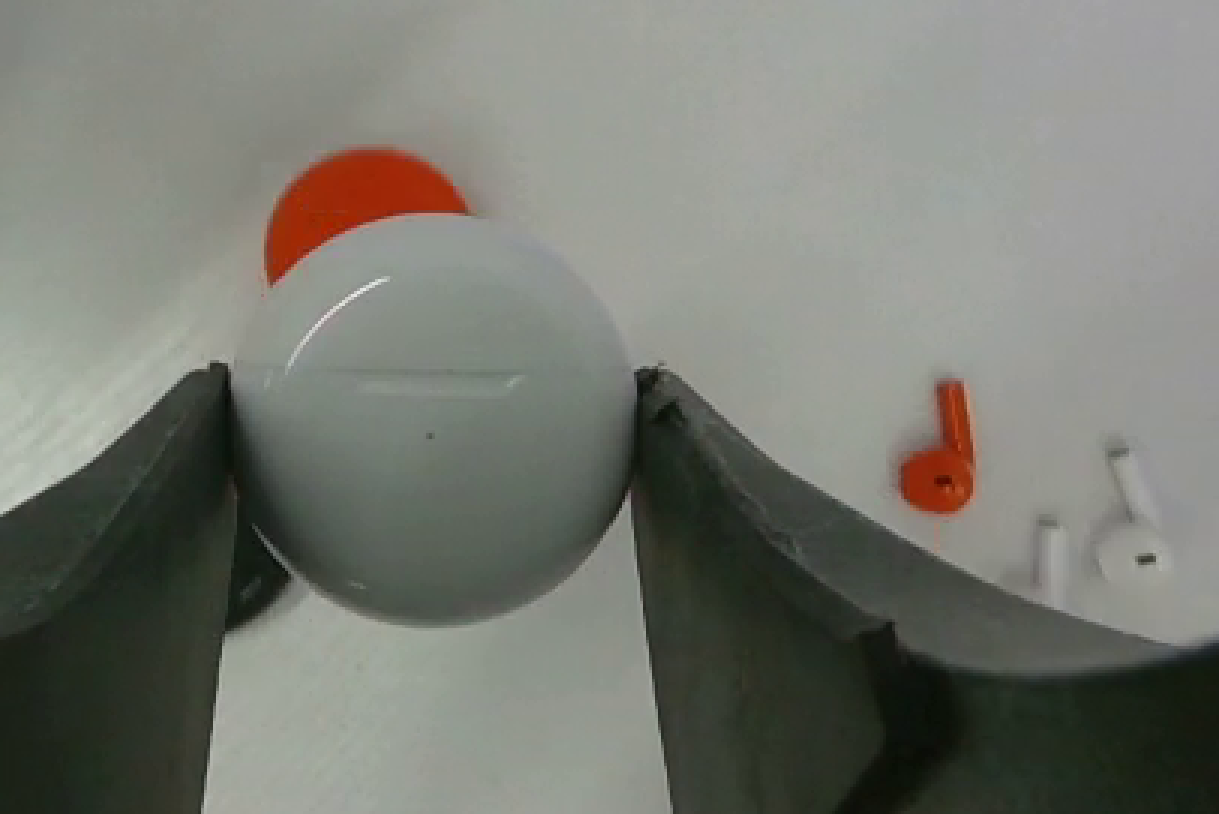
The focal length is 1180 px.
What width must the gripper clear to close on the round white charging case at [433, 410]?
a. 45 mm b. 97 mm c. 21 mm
a

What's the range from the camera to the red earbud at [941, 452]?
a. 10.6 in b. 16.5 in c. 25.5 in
a

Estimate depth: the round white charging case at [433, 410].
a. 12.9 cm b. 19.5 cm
a

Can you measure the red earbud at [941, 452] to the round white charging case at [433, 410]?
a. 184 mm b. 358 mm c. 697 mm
a

